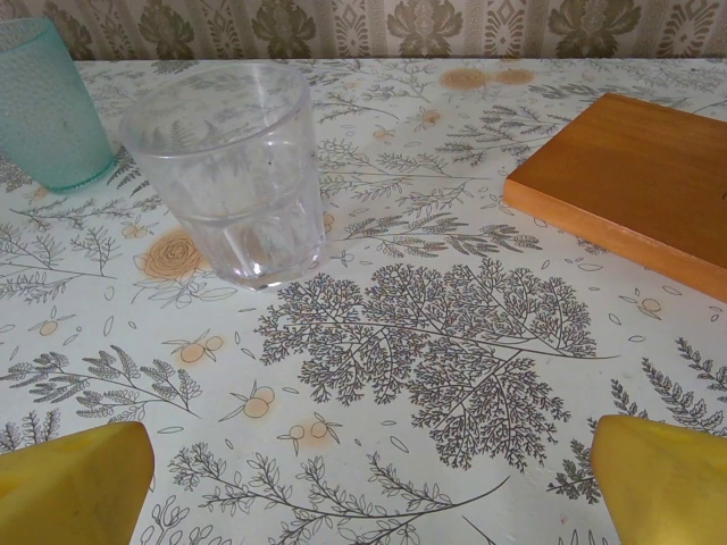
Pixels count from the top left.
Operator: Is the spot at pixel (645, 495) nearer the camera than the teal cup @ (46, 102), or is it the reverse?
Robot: spot at pixel (645, 495)
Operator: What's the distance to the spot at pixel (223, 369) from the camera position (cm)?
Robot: 20.6
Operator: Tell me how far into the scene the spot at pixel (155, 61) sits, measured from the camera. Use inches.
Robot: 19.1
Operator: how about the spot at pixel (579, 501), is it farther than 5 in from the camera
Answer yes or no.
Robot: Yes.
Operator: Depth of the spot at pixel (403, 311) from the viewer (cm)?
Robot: 21.7
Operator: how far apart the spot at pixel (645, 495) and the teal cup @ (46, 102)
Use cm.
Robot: 35.3
